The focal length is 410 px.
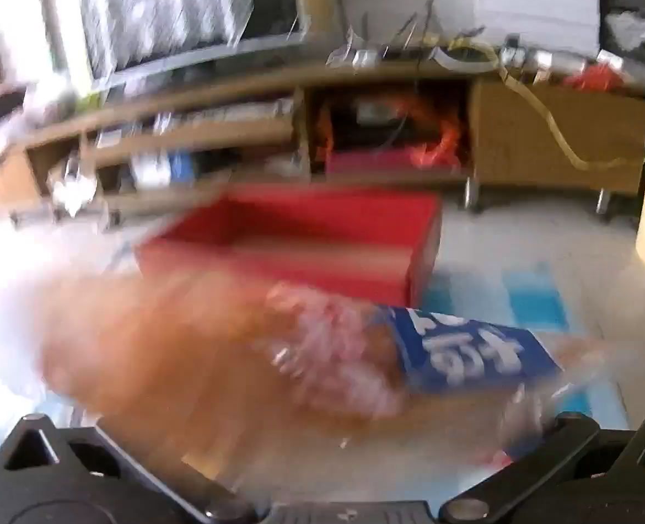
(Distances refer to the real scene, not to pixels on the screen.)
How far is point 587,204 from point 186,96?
113.5cm

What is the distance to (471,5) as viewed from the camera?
3.240 ft

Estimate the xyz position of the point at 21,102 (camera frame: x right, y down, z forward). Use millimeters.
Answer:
(-1335, -726, 1355)

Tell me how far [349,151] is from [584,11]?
860mm

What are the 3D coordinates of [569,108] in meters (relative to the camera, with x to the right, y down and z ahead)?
(0.522, -0.342, 0.725)

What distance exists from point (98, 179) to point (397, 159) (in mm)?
920

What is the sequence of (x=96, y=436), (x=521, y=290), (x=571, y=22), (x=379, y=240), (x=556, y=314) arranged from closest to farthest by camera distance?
1. (x=96, y=436)
2. (x=556, y=314)
3. (x=521, y=290)
4. (x=379, y=240)
5. (x=571, y=22)

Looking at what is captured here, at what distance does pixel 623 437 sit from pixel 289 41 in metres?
1.15

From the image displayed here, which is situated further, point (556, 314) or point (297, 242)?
point (297, 242)

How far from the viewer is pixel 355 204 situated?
45.0 centimetres

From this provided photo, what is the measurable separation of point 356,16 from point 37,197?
4.337 feet

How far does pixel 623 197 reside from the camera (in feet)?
3.08

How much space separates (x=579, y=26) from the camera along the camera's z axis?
0.90 meters

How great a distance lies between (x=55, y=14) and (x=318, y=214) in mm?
1688

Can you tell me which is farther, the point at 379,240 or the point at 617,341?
the point at 617,341

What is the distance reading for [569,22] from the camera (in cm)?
90.5

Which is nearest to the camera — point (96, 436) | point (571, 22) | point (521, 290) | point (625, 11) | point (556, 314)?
point (96, 436)

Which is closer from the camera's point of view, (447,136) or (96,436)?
(96,436)

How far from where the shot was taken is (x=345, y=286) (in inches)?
11.77

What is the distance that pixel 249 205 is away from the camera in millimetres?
501

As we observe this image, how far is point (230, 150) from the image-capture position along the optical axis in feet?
3.94

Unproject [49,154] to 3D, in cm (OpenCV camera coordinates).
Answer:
(-107.0, -43.7, 131.8)

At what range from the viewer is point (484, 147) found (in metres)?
0.84
